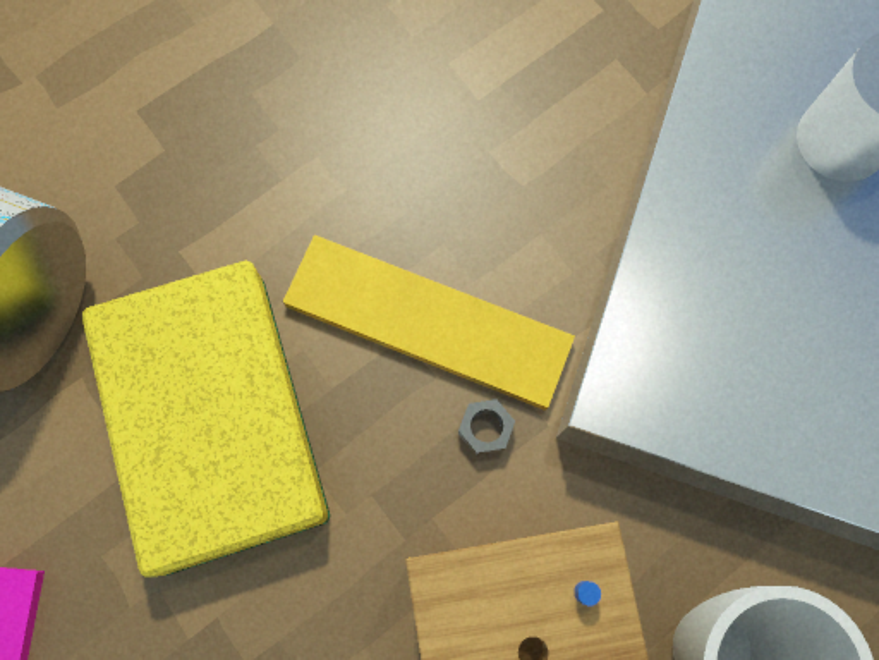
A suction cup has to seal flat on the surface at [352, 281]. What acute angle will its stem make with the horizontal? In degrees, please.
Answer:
90
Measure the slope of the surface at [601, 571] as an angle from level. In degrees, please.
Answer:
0
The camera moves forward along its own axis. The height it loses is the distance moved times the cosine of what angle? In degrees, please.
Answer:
15
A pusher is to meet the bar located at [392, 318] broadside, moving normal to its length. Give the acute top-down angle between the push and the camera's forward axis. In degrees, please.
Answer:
22
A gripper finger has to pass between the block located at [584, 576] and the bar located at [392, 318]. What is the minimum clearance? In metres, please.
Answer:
0.05
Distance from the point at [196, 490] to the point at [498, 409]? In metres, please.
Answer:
0.12
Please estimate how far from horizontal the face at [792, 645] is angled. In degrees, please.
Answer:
81
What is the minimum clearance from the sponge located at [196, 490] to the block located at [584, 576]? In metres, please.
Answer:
0.04
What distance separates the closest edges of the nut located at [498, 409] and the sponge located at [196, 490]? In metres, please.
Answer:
0.06
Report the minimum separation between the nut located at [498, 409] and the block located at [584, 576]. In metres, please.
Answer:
0.03
